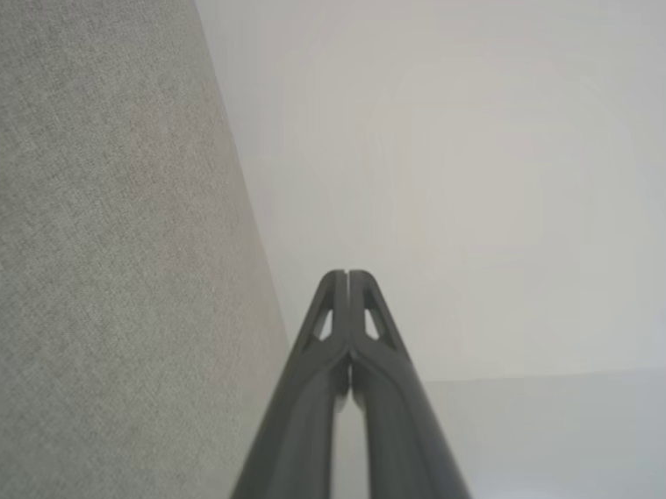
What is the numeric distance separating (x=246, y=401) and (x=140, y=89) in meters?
0.25

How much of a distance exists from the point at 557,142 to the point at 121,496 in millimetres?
496

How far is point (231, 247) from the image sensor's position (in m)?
0.37

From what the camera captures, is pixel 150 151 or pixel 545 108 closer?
pixel 150 151

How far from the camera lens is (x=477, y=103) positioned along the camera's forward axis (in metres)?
0.46

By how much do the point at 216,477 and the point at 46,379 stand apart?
0.17m

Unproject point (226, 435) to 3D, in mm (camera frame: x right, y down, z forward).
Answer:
(-79, 138, 322)

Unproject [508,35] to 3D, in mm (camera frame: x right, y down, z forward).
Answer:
(178, -218, 419)

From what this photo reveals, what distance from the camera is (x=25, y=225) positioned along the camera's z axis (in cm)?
16.5

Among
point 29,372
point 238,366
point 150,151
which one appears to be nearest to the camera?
point 29,372

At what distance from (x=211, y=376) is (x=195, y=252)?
0.292ft

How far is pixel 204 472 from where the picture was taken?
28.4 cm

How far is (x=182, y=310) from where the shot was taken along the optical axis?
27.5 cm

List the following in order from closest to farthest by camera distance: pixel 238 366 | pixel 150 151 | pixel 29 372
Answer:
pixel 29 372 → pixel 150 151 → pixel 238 366

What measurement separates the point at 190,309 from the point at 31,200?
13.4cm

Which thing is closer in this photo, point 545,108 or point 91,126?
point 91,126

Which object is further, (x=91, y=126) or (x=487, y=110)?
(x=487, y=110)

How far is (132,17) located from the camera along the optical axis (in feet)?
0.81

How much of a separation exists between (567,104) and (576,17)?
84 mm

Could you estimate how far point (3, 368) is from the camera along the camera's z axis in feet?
0.50

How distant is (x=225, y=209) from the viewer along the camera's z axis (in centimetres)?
36.2

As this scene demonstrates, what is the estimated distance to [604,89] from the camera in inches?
16.59

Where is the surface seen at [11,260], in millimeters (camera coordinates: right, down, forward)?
(-117, 4, 159)
